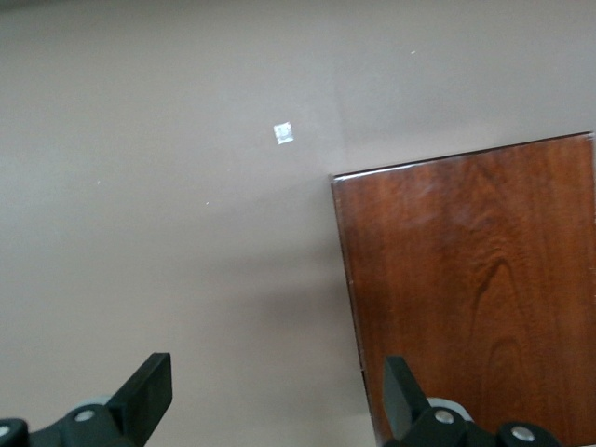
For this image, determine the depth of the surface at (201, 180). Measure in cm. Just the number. 57.9
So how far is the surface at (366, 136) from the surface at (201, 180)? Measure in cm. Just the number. 27.0
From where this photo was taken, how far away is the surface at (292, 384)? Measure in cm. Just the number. 62.4
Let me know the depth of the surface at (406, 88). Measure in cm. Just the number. 54.8
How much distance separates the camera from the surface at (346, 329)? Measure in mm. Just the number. 605
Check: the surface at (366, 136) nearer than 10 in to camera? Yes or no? no
